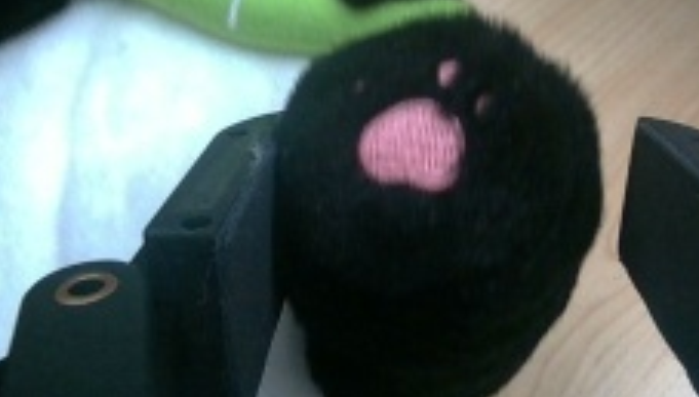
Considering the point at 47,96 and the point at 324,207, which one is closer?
the point at 324,207

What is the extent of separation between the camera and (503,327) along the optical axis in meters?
0.102

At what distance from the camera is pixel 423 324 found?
0.101 metres

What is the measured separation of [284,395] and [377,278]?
3.3 cm

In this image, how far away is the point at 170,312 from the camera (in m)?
0.071

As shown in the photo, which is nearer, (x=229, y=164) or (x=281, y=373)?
(x=229, y=164)

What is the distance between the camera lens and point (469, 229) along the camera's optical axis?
9.6 centimetres

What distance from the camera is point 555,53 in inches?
9.58

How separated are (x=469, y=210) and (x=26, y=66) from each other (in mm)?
91

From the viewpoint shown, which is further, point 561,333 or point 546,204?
point 561,333

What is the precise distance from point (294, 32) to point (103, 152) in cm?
4.1

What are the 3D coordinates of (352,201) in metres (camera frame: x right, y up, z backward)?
(0.001, 0.000, -0.100)

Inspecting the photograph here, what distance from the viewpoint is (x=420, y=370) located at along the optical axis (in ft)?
0.349

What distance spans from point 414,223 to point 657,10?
0.207m

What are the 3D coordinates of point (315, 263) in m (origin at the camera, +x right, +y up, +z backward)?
(-0.004, -0.008, -0.090)

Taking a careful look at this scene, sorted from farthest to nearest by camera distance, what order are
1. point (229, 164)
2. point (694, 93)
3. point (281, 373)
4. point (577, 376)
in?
point (694, 93) → point (577, 376) → point (281, 373) → point (229, 164)

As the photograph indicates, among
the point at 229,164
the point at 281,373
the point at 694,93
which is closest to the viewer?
the point at 229,164

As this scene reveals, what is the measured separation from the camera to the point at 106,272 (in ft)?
0.231

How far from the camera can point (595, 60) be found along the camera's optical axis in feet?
0.789

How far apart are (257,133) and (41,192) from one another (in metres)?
0.054

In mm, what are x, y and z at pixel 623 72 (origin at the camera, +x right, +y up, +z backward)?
(101, 47, -237)

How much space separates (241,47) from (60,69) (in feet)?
0.114

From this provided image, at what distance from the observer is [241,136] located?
0.094 m
